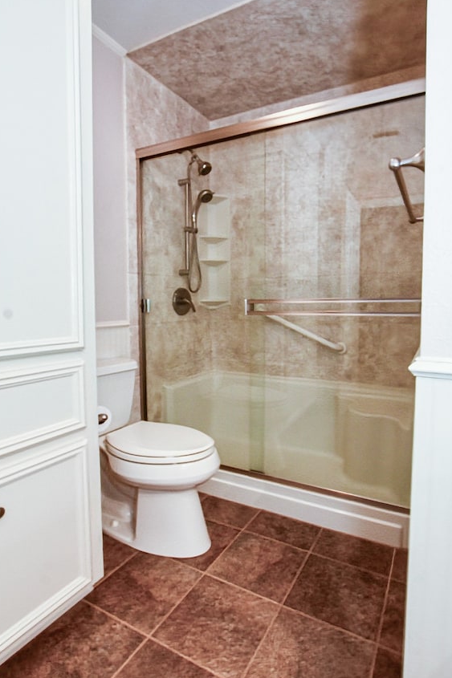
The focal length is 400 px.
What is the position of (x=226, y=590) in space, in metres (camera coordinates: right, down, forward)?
(0.00, 0.90, 1.39)

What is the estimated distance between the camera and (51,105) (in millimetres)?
1148

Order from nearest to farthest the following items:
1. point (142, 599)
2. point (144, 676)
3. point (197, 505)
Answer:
point (144, 676) → point (142, 599) → point (197, 505)

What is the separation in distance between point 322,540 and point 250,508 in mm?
416

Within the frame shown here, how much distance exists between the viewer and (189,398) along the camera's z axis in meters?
2.29

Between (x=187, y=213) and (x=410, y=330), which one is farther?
(x=187, y=213)

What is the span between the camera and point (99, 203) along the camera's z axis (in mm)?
1976

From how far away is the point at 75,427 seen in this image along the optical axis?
1253 millimetres

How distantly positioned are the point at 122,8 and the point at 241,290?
4.41 feet

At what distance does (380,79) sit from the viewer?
2286 mm

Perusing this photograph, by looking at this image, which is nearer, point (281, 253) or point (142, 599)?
point (142, 599)

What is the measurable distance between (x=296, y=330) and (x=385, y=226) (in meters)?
0.71

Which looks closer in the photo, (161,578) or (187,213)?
(161,578)

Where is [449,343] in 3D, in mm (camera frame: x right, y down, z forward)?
(419, 8, 740)

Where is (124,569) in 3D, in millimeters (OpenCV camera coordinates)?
(-390, 891, 1510)

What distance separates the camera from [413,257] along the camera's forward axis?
2032mm

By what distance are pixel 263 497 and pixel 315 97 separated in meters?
2.36

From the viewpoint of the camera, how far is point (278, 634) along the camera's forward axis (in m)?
1.19

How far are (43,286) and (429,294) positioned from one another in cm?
98

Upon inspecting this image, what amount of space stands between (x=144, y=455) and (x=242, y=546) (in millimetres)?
589

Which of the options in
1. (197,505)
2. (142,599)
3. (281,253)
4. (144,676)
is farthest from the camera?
(281,253)

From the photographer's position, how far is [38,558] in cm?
113

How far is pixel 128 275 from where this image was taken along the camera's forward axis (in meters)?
2.18
